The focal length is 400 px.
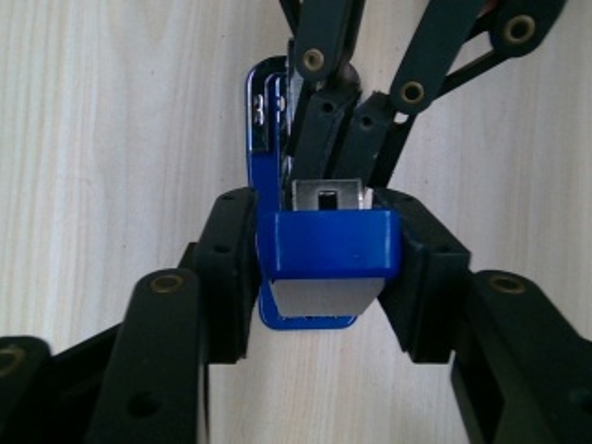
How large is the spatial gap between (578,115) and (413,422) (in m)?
0.178

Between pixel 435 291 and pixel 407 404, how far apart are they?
5.77 inches

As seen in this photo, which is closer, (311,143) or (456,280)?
(456,280)

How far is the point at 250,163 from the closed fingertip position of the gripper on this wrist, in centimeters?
9.2

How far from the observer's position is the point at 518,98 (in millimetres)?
209

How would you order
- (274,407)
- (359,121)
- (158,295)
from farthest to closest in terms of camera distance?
(274,407) → (359,121) → (158,295)

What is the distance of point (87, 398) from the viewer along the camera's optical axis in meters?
0.063

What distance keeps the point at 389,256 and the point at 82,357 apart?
0.185 ft

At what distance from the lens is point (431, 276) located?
0.077 m

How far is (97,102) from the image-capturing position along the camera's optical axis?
205 millimetres

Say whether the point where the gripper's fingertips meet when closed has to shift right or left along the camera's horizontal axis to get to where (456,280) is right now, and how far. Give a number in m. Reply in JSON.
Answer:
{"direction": "right", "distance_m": 0.023}

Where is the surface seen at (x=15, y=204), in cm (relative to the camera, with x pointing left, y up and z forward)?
(14.5, 0.9, 20.2)

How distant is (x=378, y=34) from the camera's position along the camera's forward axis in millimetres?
208

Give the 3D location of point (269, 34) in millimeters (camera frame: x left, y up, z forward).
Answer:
(14, 98, 207)

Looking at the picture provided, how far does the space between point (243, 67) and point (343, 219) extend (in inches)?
6.25

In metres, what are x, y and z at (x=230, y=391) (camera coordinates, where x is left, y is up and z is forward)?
(0.033, -0.085, 0.200)

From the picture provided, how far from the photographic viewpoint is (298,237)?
0.073m

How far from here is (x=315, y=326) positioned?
0.634 feet

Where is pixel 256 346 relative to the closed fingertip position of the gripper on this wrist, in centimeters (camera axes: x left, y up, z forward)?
(2.8, -5.6, 8.8)

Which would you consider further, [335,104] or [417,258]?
[335,104]

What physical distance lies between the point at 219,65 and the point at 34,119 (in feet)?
0.330

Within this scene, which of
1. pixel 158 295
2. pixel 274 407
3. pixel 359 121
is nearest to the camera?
pixel 158 295

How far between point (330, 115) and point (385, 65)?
4.95 inches

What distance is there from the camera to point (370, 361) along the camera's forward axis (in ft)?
0.658

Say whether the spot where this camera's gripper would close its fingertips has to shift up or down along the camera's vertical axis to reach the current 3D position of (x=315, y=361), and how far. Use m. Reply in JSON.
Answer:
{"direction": "down", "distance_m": 0.063}

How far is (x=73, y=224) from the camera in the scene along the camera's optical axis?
0.202 meters
